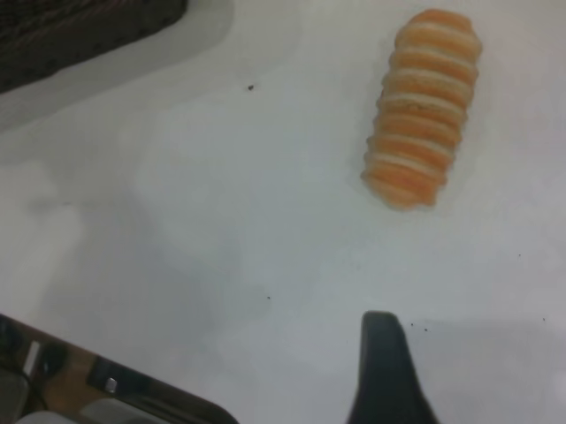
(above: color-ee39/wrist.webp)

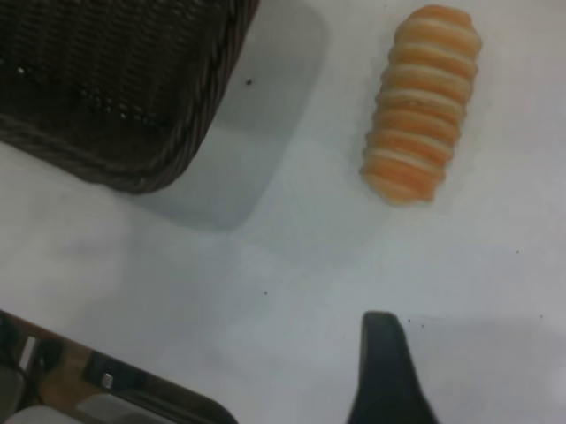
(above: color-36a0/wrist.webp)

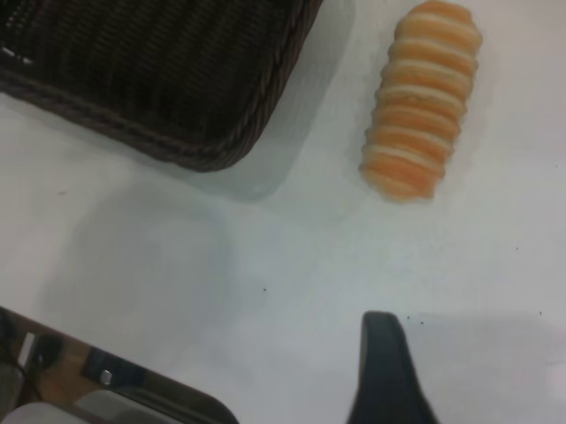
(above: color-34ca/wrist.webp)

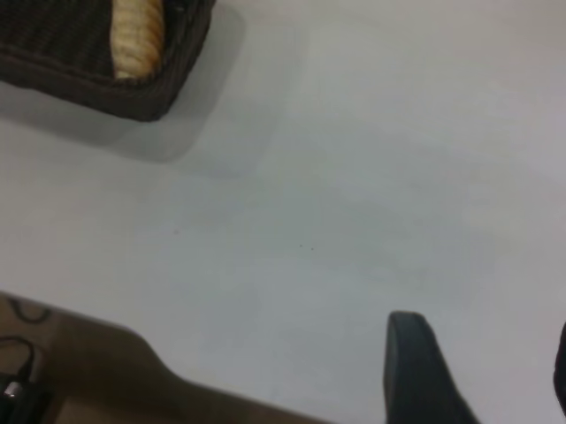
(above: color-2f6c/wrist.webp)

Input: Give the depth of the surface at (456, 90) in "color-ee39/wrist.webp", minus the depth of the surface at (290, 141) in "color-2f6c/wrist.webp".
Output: -0.114 m.
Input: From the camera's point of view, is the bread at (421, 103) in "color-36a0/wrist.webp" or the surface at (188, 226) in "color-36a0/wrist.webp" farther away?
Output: The surface at (188, 226) in "color-36a0/wrist.webp".
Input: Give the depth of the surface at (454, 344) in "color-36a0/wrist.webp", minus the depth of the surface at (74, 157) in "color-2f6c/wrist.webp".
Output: -0.109 m.
